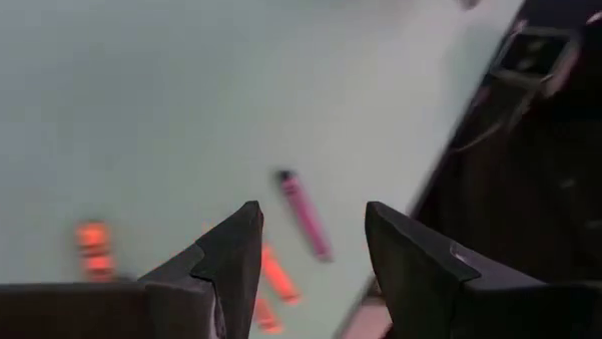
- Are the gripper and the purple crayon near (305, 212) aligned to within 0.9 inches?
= No.
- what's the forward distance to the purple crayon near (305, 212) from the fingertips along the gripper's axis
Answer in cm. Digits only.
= 9.8
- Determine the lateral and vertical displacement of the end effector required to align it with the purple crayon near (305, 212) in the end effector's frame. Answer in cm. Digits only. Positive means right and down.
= (0.3, 5.1)
